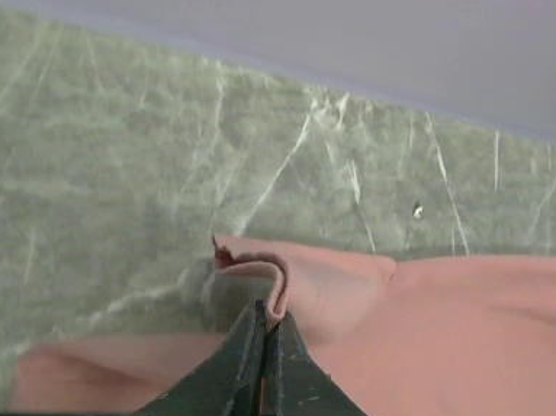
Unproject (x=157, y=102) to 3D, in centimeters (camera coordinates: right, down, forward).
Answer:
(-7.2, -6.3, 34.8)

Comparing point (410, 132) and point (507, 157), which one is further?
point (507, 157)

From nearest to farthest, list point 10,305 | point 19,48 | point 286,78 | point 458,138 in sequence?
1. point 10,305
2. point 19,48
3. point 286,78
4. point 458,138

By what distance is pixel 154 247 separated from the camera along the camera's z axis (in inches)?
12.44

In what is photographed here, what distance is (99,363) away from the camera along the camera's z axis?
0.909 feet

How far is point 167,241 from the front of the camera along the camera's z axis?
0.32 meters

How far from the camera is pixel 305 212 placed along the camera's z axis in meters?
0.38

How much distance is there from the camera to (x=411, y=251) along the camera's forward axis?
419 millimetres

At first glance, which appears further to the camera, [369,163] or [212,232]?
[369,163]

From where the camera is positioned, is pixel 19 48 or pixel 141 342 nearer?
pixel 141 342

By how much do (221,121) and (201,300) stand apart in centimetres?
11.8

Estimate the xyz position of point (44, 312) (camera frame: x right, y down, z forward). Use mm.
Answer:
(-113, 51, 275)

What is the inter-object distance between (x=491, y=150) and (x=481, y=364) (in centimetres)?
20.0

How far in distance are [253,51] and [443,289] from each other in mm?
219

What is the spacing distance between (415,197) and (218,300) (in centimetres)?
19.3

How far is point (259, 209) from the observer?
361 mm

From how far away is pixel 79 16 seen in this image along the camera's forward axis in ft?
1.10

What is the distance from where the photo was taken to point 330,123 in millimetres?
418

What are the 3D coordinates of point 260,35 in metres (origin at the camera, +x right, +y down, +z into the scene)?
(-0.011, -0.107, 0.365)

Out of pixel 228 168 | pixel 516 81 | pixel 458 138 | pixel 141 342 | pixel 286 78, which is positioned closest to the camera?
pixel 141 342

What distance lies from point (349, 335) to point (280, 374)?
11.08 inches

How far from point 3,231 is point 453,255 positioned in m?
0.32

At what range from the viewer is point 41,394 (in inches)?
10.29
